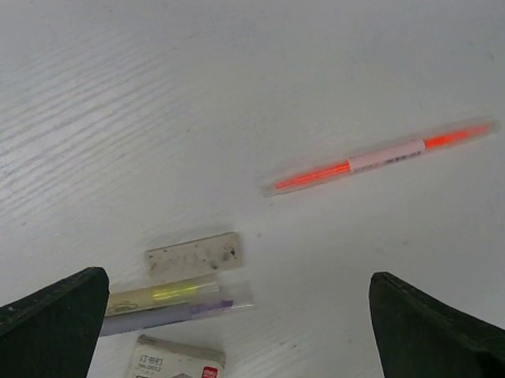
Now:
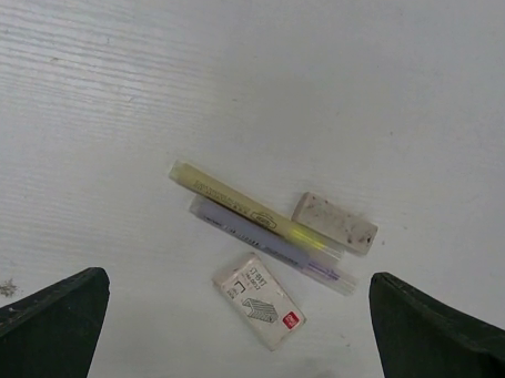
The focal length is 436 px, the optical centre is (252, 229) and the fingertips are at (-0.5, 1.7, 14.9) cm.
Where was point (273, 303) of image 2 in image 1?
[182, 371]
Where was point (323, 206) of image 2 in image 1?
[165, 257]
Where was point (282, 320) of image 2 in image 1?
out of view
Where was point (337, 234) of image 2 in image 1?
[198, 269]
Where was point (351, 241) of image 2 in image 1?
[216, 265]
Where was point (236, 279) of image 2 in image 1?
[135, 375]
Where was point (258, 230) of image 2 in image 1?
[125, 318]
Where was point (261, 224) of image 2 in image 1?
[123, 313]
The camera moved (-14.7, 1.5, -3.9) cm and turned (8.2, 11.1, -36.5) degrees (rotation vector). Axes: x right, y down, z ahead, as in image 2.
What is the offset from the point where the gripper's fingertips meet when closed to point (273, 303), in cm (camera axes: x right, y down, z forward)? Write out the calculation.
In image 1: (182, 371)
Lens distortion: small
Corrected for the turn = (182, 371) rotated by (-8.2, -11.1, 36.5) degrees = (-12, 344)
Disparity in x = -12 - 273 = -285 px
Pixels from centre = -12 - 252 = -264 px
Depth = (focal length * move right - pixels from centre * move ahead) / disparity = (436 * (-14.7) - (-264) * (-3.9)) / (-285) = (-6409.2 - 1029.6) / (-285) = -7438.8 / (-285) = 26.1 cm
Right of the camera = (x - centre x) * depth / focal length = (273 - 252) * 26.1 / 436 = 1.3 cm
Down from the camera = (y - centre y) * depth / focal length = (303 - 229) * 26.1 / 436 = 4.4 cm
Offset = (right, down, depth) - fingertips = (1.3, 4.4, 26.1) - (-0.5, 1.7, 14.9) = (1.8, 2.7, 11.2) cm
Between the fingers? no
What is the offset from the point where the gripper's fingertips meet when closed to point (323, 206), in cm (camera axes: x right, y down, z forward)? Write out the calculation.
In image 1: (165, 257)
Lens distortion: small
Corrected for the turn = (165, 257) rotated by (-8.2, -11.1, 36.5) degrees = (57, 231)
Disparity in x = 57 - 323 = -266 px
Pixels from centre = 57 - 252 = -195 px
Depth = (focal length * move right - pixels from centre * move ahead) / disparity = (436 * (-14.7) - (-195) * (-3.9)) / (-266) = (-6409.2 - 760.5) / (-266) = -7169.7 / (-266) = 27.0 cm
Right of the camera = (x - centre x) * depth / focal length = (323 - 252) * 27.0 / 436 = 4.4 cm
Down from the camera = (y - centre y) * depth / focal length = (206 - 229) * 27.0 / 436 = -1.4 cm
Offset = (right, down, depth) - fingertips = (4.4, -1.4, 27.0) - (-0.5, 1.7, 14.9) = (4.9, -3.1, 12.1) cm
Between the fingers? no
